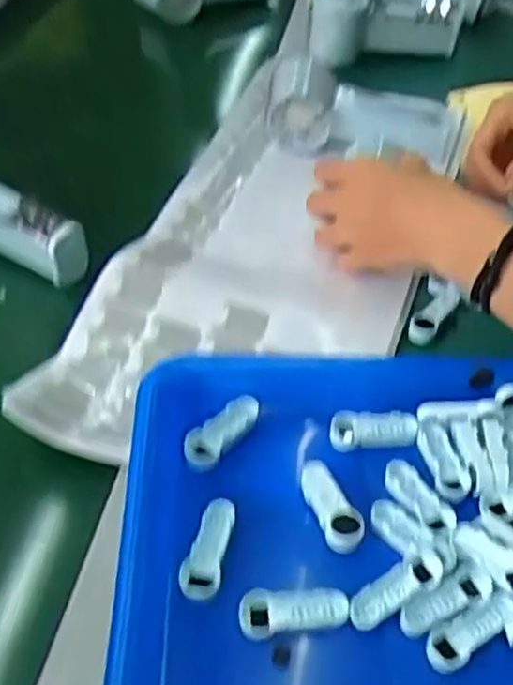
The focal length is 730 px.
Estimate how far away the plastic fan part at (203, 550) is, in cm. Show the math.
Edges: (218, 499), (194, 600)
True span ≈ 5.1 cm
Apparent span = √((218 - 194)² + (600 - 499)²) = 104 px
Depth = focal length × true span / apparent span = 730 × 5.1 / 104 = 35.8 cm
